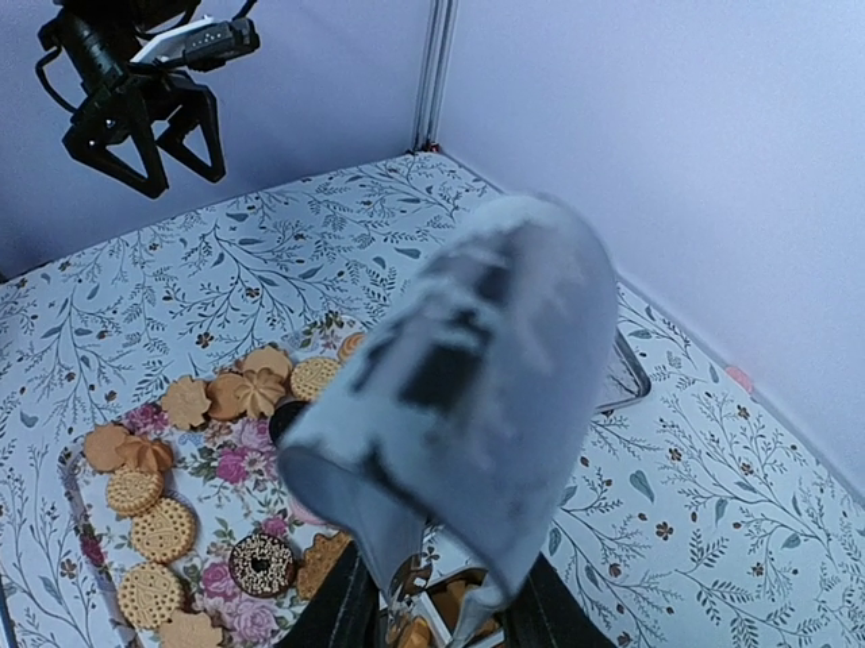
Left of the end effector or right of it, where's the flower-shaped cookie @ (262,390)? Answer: left
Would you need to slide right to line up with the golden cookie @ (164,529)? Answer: no
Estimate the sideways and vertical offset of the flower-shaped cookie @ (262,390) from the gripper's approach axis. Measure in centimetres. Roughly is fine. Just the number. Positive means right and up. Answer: [-13, -10]
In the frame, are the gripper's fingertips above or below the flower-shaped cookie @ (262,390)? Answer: below
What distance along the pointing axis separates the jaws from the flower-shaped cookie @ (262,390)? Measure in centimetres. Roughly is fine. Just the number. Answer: 22
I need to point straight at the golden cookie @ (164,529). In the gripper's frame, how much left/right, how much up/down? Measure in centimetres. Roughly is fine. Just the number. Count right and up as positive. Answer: [-18, -15]
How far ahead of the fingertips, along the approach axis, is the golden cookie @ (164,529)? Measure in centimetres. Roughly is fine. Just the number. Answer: 11
